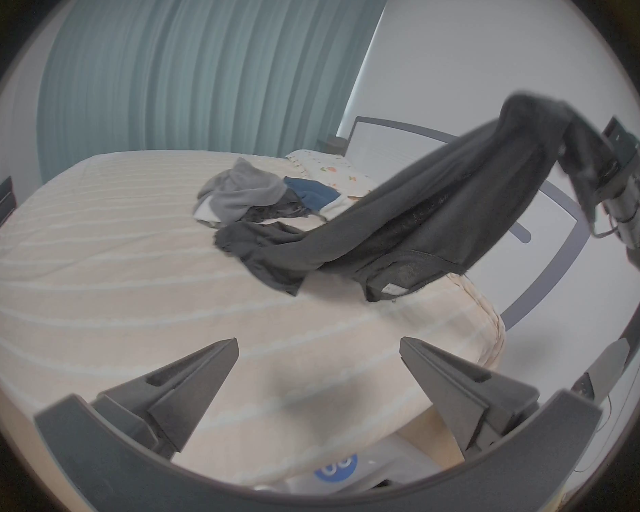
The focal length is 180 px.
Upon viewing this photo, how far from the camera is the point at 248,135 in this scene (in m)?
1.225

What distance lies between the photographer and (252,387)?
183mm

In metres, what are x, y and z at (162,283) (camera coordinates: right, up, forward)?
(-0.274, -0.048, 0.240)

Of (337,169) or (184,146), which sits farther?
(184,146)

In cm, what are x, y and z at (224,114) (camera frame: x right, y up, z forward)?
(-74.5, 111.2, 104.6)

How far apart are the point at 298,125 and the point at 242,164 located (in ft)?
4.270

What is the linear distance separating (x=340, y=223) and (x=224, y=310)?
0.220m

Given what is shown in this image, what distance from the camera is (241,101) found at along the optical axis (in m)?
1.023

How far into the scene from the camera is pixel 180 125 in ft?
3.150

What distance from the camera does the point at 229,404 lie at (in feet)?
0.518

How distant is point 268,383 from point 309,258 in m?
0.175

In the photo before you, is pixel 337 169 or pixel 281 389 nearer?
pixel 281 389

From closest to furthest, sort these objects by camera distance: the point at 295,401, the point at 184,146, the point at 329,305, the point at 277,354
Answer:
the point at 295,401
the point at 277,354
the point at 329,305
the point at 184,146

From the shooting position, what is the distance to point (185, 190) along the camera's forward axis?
1.607ft

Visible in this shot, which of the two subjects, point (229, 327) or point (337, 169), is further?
point (337, 169)

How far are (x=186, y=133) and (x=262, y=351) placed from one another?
170.3cm

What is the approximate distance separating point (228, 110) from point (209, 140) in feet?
0.930

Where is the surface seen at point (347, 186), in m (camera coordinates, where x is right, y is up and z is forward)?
(0.134, 0.336, 0.811)

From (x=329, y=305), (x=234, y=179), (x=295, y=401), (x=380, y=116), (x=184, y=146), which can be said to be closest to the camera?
(x=295, y=401)

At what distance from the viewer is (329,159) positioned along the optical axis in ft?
3.483

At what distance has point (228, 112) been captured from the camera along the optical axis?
1042 millimetres

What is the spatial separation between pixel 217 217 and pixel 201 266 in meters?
0.124

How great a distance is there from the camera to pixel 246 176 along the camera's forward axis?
0.409m
